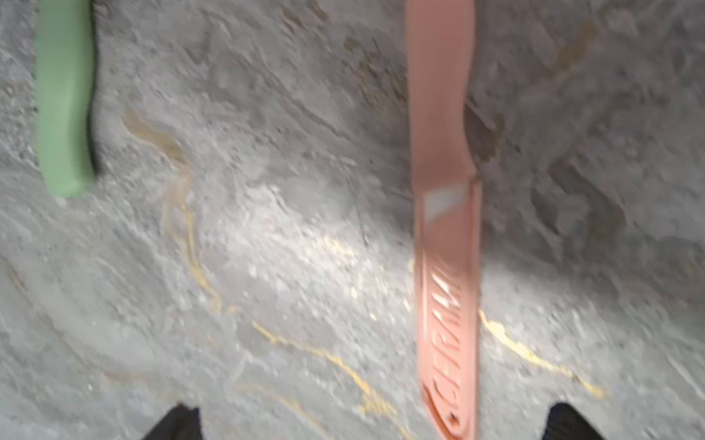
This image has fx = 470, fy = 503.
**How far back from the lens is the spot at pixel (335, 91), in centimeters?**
14.3cm

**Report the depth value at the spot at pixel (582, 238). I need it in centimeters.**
13.4cm

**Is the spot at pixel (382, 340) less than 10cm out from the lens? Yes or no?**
no

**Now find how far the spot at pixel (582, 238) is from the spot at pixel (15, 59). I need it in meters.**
0.203m

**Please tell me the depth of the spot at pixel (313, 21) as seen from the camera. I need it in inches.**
5.5in

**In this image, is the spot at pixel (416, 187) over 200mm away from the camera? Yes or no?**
no

